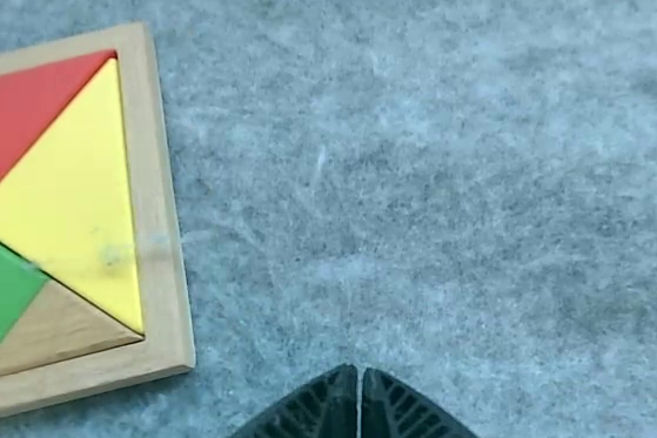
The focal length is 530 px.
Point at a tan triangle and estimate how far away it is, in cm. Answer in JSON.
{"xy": [61, 328], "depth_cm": 14.7}
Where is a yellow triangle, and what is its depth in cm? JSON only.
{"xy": [66, 219], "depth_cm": 15.7}
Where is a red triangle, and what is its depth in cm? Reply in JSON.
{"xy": [35, 95], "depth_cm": 17.0}
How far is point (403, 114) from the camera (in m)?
0.169
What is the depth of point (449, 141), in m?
0.165
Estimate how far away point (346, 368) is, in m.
0.130
